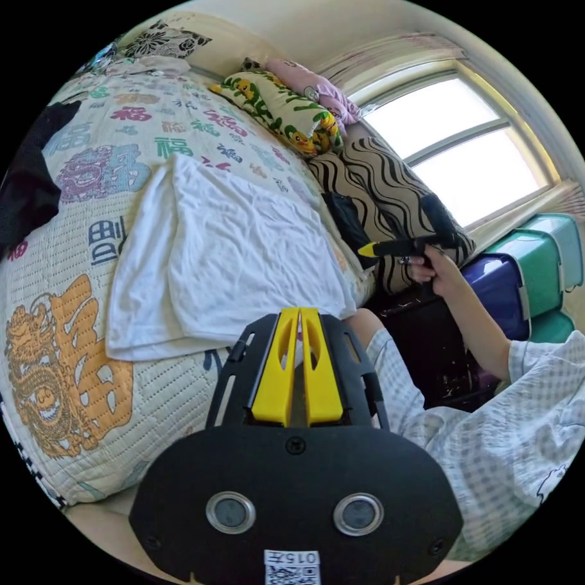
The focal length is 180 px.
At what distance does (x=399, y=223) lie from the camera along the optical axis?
2.838ft

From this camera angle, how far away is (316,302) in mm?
389

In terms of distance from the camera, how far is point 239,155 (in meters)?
0.44

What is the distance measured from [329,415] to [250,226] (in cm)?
32.6

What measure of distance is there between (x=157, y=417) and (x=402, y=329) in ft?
2.56

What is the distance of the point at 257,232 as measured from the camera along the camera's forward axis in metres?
0.33

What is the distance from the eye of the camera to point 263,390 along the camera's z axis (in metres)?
0.07

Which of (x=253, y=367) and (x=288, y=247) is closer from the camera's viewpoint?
(x=253, y=367)

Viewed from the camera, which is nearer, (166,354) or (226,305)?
(166,354)

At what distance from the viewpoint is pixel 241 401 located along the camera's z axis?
6.2cm

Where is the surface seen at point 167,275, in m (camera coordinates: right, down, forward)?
(-0.152, -0.022, 0.191)

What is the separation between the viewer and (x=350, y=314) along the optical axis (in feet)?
1.56

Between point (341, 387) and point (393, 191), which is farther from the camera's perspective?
point (393, 191)

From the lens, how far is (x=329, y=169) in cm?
96.1

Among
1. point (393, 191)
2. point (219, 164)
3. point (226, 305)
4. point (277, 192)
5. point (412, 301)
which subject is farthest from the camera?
point (393, 191)

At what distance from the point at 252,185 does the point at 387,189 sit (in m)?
0.86

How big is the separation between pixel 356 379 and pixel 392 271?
0.99 m

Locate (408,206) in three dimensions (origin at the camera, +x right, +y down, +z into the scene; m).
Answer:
(0.629, -0.486, 0.808)

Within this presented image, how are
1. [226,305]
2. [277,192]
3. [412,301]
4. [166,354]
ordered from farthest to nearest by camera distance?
1. [412,301]
2. [277,192]
3. [226,305]
4. [166,354]

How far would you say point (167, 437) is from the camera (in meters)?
0.12

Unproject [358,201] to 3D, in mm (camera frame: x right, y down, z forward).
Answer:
(376, -532, 928)

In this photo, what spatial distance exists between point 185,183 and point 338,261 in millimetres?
513
